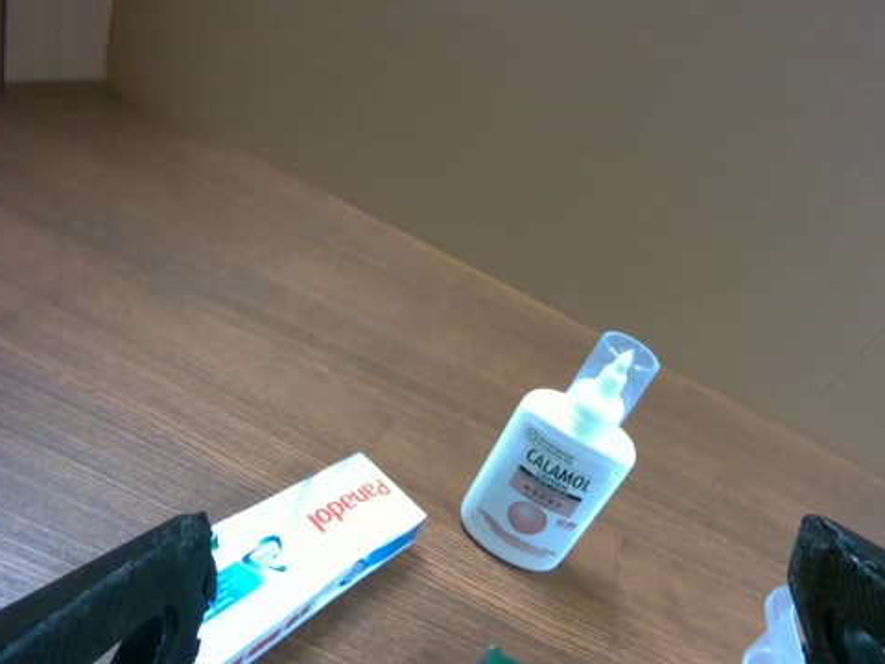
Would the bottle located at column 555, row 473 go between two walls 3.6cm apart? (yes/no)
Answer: no
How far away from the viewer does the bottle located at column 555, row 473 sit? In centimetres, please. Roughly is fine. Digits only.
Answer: 29
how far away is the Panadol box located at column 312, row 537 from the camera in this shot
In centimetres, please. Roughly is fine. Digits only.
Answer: 25
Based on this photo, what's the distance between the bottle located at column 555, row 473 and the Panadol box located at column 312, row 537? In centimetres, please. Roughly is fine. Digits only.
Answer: 11
